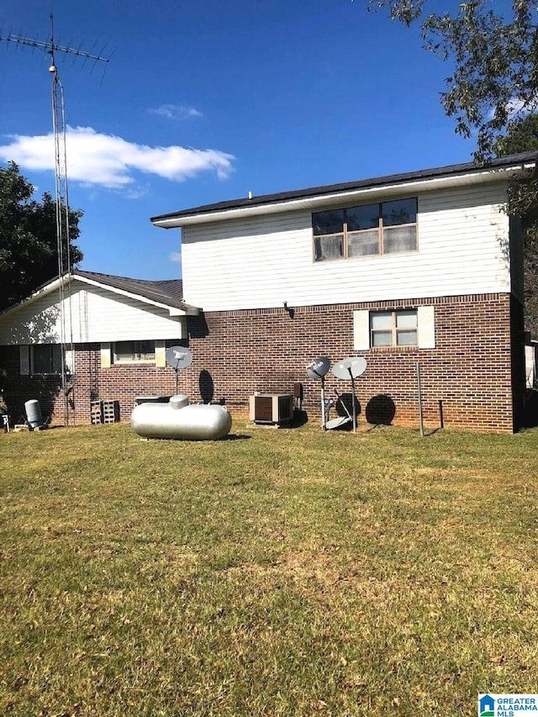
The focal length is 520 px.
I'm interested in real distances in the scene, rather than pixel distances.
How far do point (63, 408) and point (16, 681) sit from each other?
48.7ft

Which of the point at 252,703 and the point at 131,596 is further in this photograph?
the point at 131,596

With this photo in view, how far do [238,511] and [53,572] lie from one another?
2247 millimetres

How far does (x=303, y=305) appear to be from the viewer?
1417 centimetres

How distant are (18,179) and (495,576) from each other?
17.8 metres

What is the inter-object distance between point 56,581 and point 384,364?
1013cm

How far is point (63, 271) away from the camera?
18516 millimetres

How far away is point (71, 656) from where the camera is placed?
11.0 feet

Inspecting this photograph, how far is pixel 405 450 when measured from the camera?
10.1 metres

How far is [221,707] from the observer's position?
2867mm

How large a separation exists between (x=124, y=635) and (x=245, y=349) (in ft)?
37.7

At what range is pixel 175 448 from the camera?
34.7 ft

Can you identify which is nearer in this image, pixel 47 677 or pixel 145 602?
pixel 47 677

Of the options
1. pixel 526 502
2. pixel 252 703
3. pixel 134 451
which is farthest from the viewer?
pixel 134 451

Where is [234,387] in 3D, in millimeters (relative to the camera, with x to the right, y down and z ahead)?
(-1003, 846, 15039)

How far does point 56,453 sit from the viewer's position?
10812 mm

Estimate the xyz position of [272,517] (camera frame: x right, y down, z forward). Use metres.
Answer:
(0.04, 1.83, 6.04)

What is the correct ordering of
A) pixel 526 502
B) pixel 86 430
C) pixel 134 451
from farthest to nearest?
pixel 86 430
pixel 134 451
pixel 526 502

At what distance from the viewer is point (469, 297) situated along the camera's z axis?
12297 mm

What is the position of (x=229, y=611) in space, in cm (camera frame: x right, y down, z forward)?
(-29, 187, 386)

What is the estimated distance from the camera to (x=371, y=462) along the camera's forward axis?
8.99 metres

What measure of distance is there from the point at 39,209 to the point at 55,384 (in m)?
6.47

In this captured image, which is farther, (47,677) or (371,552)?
(371,552)
